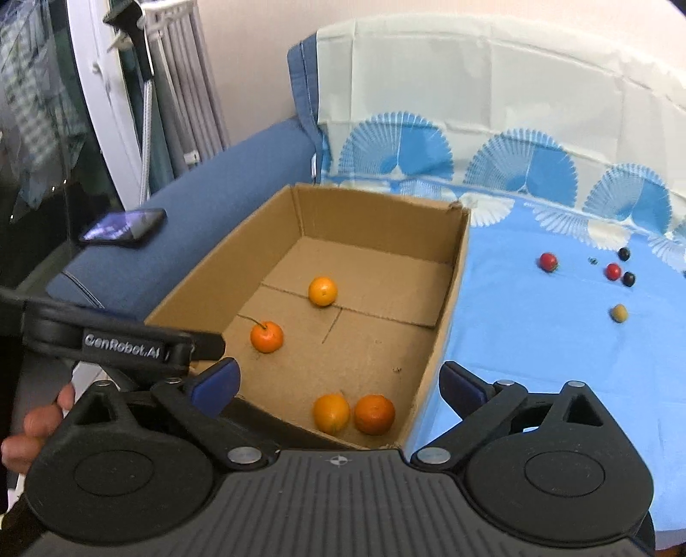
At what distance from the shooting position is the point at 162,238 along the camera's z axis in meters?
0.393

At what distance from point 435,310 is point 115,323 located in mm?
360

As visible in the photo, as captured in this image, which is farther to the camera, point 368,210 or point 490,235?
point 490,235

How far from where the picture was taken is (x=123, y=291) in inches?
13.10

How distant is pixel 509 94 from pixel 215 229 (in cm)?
63.1

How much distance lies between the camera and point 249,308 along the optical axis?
0.441 metres

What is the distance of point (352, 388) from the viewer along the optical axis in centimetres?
33.5

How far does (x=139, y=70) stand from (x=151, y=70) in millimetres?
96

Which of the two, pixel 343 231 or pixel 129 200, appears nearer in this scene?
pixel 343 231

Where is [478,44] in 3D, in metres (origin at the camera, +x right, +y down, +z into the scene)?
(0.290, -0.508, 0.481)

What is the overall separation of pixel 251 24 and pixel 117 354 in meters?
1.071

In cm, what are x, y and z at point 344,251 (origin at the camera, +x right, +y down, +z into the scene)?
(0.8, -5.7, 51.5)

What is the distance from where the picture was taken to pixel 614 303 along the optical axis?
383 mm

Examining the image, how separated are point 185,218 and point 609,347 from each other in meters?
0.649

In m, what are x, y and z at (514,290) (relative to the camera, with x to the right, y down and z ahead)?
(0.269, 0.006, 0.444)

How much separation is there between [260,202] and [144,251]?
23.9 cm

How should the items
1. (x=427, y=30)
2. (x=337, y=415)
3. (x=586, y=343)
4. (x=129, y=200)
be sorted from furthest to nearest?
(x=129, y=200), (x=427, y=30), (x=586, y=343), (x=337, y=415)

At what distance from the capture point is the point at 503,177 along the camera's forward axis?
60.9 centimetres

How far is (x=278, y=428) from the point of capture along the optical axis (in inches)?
8.79

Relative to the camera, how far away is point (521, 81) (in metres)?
0.486

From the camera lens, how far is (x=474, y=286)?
463 mm

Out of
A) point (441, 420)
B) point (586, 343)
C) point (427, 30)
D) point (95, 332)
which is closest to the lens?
point (95, 332)
